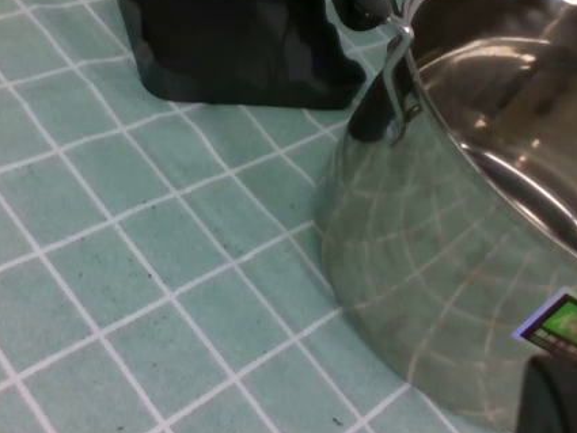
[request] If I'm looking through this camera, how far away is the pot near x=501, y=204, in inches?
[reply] 12.4 inches
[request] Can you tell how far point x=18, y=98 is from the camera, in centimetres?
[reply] 41.3 centimetres
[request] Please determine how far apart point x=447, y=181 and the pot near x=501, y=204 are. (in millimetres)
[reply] 26 millimetres
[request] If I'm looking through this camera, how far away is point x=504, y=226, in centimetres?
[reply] 31.8 centimetres
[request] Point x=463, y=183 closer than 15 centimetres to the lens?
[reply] no
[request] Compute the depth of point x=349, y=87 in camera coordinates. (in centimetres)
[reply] 51.3 centimetres
